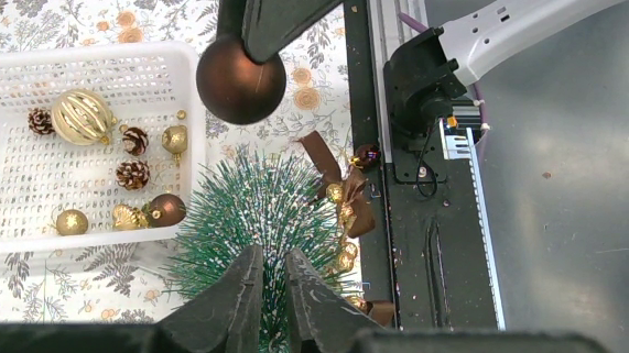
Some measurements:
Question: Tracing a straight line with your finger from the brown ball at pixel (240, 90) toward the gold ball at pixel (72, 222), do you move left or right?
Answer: left

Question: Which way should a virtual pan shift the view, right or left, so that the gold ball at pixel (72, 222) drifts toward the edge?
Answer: right

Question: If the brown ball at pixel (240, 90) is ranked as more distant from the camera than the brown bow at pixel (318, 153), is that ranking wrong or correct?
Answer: wrong

